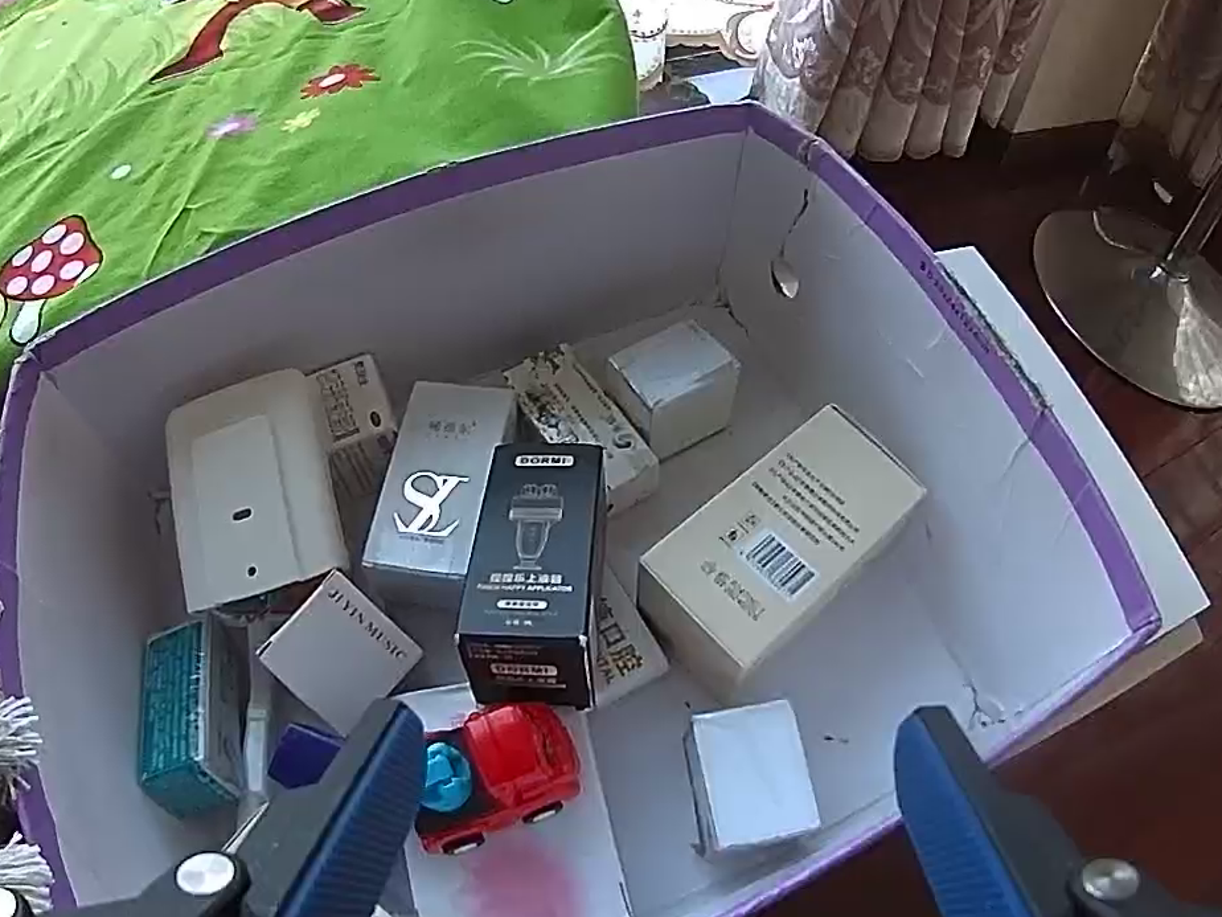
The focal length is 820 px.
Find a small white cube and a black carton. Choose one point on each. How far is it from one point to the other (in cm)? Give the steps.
Small white cube: at (753, 780), depth ≈ 24.0 cm
Black carton: at (534, 574), depth ≈ 23.9 cm
Gap across the image ≈ 9.2 cm
Depth gap = 24.0 - 23.9 = 0.1 cm
Total distance = √(gap across the image² + depth gap²) = √(9.2² + 0.1²) = 9.2 cm
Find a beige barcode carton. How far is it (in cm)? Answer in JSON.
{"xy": [783, 548], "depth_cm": 26.8}
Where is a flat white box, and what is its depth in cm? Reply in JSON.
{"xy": [519, 879], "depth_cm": 22.5}
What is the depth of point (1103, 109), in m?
1.235
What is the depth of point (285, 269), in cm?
26.0
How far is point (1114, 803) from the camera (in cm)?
77.6
